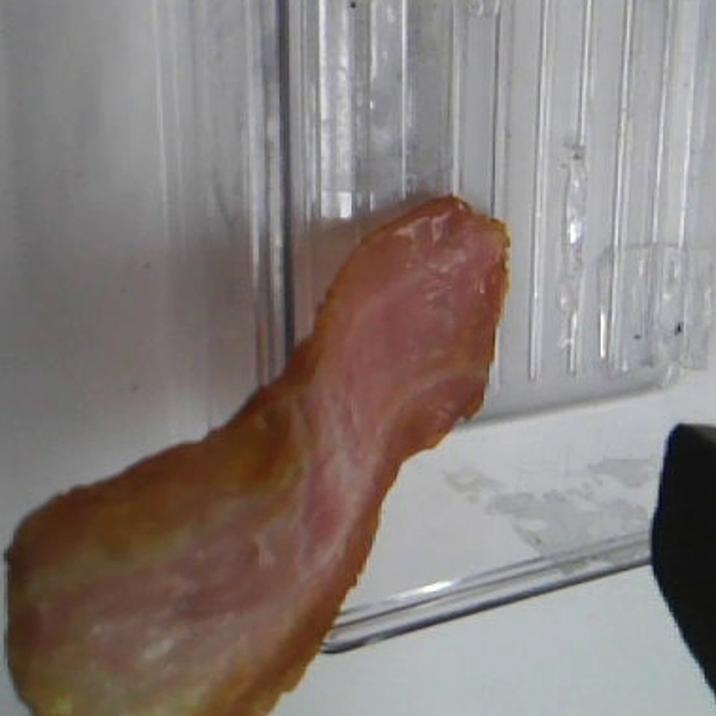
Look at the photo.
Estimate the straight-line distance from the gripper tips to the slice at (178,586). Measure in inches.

0.7 inches

